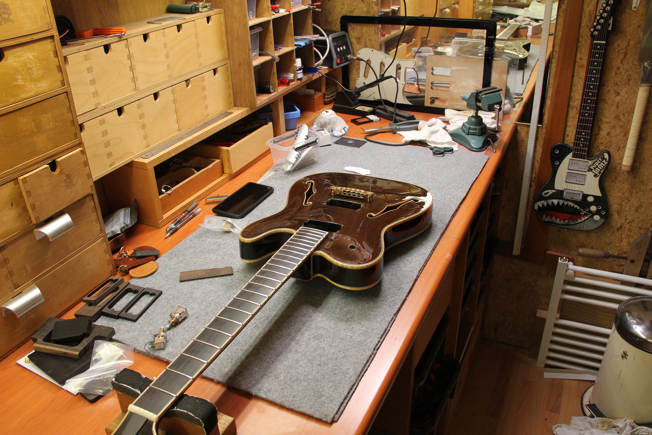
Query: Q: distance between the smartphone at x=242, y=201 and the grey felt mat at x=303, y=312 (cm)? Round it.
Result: 46 cm
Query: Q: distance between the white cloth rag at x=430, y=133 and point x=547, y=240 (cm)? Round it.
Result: 61 cm
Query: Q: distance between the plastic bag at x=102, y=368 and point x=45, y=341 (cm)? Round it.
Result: 14 cm
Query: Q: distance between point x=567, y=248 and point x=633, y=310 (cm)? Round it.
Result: 49 cm
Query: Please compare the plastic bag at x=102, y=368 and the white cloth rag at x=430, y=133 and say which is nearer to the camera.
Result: the plastic bag
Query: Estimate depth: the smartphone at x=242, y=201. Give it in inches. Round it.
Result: 66 in
